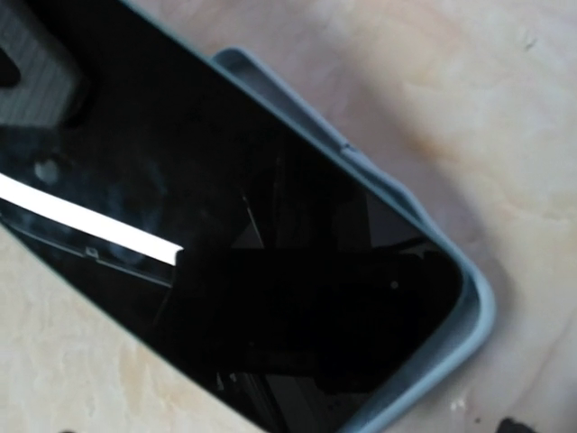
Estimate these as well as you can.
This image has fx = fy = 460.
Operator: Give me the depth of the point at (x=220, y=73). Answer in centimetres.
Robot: 10 centimetres
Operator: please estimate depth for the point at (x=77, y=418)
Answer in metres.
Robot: 0.19 metres
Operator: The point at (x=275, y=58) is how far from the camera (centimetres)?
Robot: 18 centimetres
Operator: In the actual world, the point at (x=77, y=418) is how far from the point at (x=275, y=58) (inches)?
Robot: 7 inches
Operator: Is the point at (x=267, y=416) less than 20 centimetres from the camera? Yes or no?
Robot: yes
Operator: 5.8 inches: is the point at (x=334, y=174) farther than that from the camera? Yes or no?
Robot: no
